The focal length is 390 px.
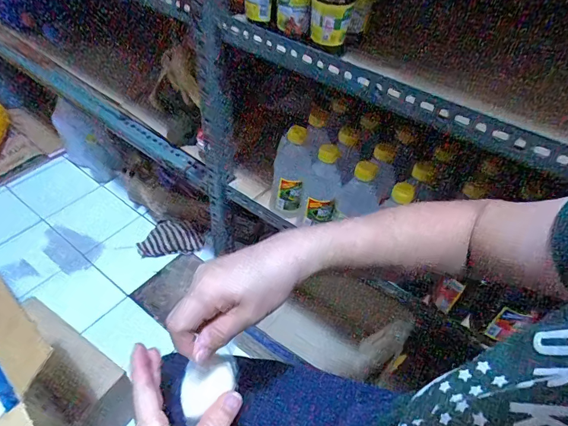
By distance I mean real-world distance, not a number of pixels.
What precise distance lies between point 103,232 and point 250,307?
3.318ft

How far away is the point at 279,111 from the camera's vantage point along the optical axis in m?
0.59

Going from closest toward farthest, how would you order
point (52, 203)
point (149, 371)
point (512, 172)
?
point (149, 371), point (512, 172), point (52, 203)

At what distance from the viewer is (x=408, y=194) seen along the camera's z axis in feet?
1.78

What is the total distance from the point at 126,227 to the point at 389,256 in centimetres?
101.9

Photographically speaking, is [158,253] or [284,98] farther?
[158,253]

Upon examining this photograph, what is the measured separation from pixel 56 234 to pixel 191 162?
23.63 inches

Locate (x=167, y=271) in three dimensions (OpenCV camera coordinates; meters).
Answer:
(-0.326, 0.164, 1.098)

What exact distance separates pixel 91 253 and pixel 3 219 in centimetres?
29.7

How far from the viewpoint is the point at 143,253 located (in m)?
1.10

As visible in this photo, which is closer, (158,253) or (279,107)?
(279,107)

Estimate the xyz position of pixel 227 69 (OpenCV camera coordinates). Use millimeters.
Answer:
(-85, -215, 584)

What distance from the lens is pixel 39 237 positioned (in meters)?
1.14

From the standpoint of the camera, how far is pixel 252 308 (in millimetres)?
305

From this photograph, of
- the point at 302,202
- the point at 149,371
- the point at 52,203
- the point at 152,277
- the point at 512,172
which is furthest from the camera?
the point at 52,203

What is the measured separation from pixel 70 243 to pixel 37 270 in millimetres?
113

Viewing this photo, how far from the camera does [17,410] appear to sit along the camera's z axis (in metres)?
0.46

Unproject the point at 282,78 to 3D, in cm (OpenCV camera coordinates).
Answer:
(-0.2, -18.0, 52.0)

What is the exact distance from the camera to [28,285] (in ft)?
3.40

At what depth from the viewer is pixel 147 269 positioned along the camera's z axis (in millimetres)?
1092

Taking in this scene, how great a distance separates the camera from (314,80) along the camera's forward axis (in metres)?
0.49

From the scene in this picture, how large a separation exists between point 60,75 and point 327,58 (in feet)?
2.77

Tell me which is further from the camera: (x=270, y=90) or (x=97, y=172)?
(x=97, y=172)
